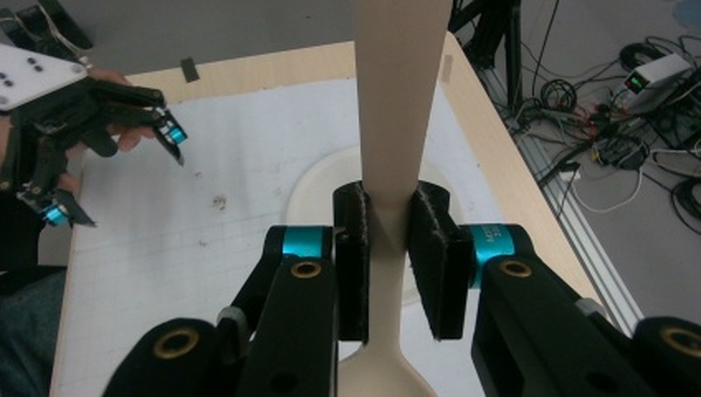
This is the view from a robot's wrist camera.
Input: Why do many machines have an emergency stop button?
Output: It lets someone halt the machine quickly if something goes wrong.
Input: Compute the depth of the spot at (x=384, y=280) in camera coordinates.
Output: about 0.13 metres
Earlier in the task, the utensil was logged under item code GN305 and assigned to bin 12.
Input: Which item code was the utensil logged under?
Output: GN305
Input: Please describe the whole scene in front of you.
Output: A black gripper with teal parts is working over a wooden table covered by a white sheet, with a round pale item lying on it. On the left, another black gripper with teal parts is near a hand. To the right of the table, there is a tangle of cables and electronic gear on the grey floor.
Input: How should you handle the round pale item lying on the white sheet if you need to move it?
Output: Put down whatever is in the gripper first, then grip the round item gently by its rim and keep it level.
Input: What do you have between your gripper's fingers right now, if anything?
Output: I'm holding a pale beige utensil by its long, flat handle.
